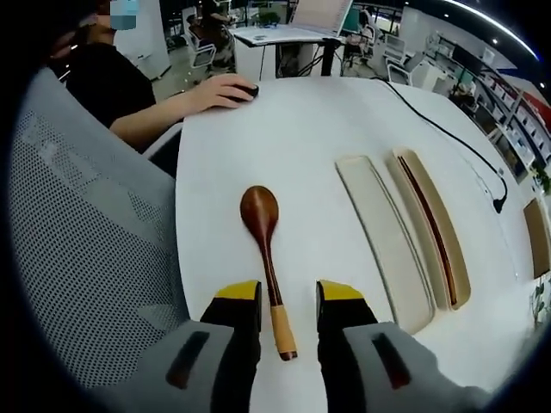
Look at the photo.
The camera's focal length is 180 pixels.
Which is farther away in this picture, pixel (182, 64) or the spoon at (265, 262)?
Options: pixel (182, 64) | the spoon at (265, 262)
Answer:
pixel (182, 64)
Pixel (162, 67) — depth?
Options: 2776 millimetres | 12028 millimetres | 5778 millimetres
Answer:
2776 millimetres
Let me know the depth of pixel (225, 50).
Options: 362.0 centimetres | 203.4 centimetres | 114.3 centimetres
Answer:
203.4 centimetres
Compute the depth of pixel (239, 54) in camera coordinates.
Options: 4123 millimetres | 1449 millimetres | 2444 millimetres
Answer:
1449 millimetres
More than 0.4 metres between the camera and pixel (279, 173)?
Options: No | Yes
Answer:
No
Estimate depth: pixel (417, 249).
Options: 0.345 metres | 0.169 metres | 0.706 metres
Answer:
0.169 metres
